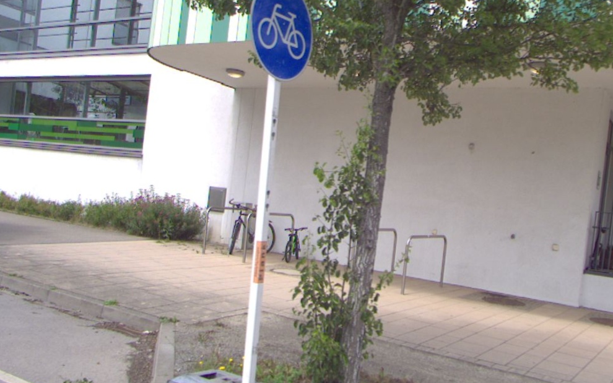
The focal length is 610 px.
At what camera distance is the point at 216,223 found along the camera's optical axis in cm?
1481

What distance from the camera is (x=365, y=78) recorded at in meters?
4.90

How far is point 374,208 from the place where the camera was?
434 cm

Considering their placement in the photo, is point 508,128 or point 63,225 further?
point 63,225

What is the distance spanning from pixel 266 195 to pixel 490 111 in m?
5.40

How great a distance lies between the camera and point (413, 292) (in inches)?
383

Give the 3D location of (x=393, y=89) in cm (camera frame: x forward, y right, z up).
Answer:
(429, 62, 69)

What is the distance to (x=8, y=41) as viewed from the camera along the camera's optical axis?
23008 mm

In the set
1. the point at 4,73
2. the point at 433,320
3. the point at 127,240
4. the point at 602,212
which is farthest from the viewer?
the point at 4,73

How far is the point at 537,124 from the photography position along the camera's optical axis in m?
10.4

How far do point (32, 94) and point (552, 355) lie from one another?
73.3 feet

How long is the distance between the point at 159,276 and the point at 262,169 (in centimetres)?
537

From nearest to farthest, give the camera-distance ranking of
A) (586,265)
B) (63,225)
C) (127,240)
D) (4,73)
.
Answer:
(586,265) < (127,240) < (63,225) < (4,73)

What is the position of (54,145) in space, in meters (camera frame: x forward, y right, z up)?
(19.09, -7.51, 1.31)

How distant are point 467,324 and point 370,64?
13.3ft

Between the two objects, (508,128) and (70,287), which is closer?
(70,287)

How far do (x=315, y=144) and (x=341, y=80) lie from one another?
8.33 metres

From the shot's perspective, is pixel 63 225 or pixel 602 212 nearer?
pixel 602 212

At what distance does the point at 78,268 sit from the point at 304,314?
3.78 m

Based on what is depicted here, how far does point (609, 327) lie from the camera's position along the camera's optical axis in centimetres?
824

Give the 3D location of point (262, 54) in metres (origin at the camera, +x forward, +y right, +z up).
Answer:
(3.72, -0.26, 0.78)

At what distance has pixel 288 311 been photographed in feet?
24.8

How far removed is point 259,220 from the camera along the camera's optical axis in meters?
13.3
